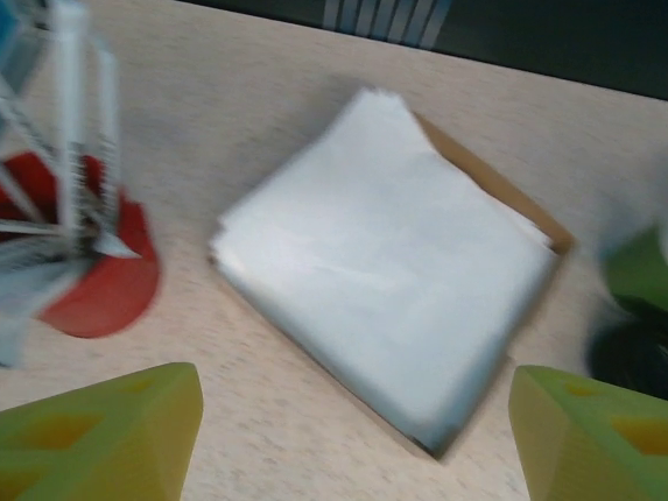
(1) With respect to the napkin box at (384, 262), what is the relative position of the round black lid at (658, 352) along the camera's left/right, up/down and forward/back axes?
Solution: 8.6 inches right, then 2.8 inches down, then 0.3 inches back
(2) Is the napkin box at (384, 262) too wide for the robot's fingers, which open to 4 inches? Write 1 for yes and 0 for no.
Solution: 1
